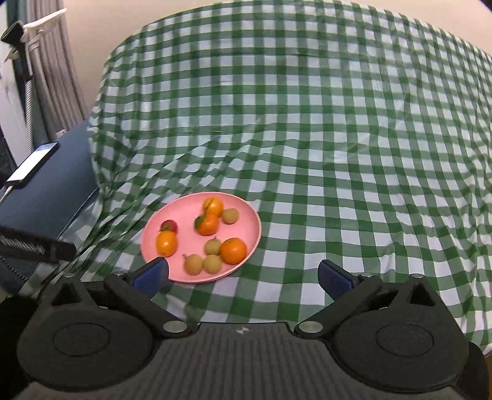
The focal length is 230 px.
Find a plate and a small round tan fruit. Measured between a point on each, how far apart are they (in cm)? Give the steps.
Plate: pixel (185, 209), depth ≈ 42.4 cm
Small round tan fruit: pixel (212, 263), depth ≈ 31.7 cm
Gap across the image ≈ 10.0 cm
Depth gap = 42.4 - 31.7 = 10.7 cm
Total distance = √(gap across the image² + depth gap²) = √(10.0² + 10.7²) = 14.6 cm
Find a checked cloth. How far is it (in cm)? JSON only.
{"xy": [347, 120], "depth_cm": 51.4}
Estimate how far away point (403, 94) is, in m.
0.462
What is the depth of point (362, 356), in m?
0.041
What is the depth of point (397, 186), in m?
0.423
